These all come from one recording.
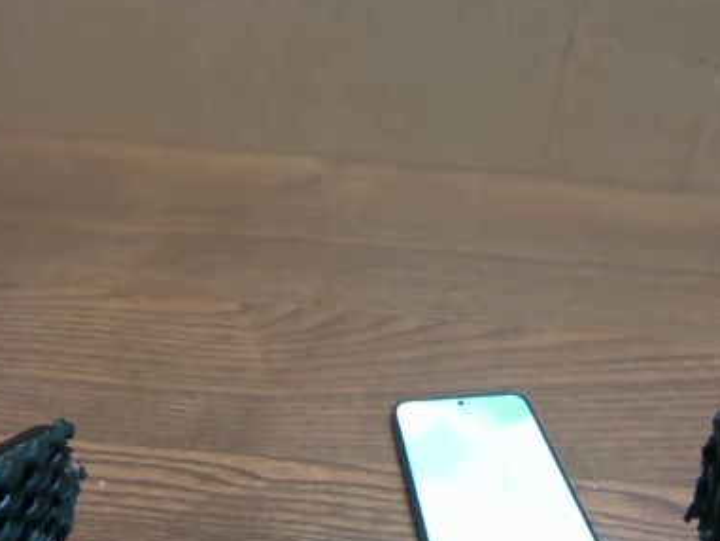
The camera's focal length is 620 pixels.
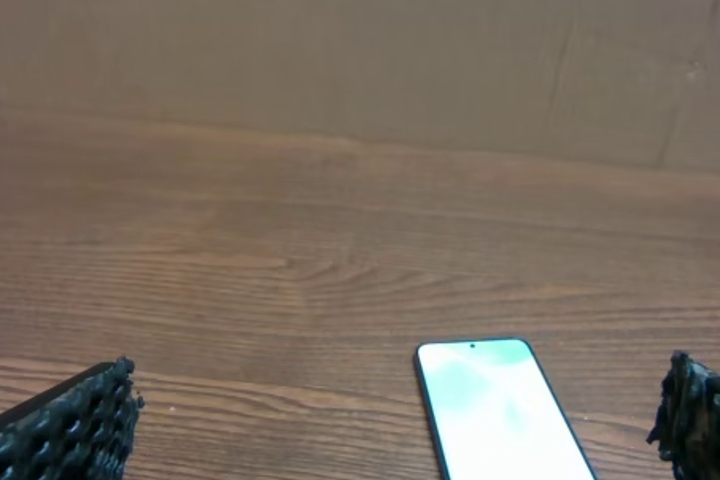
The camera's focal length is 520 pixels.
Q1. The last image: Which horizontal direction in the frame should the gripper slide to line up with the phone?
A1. right

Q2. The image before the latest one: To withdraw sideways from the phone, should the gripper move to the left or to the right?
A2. left

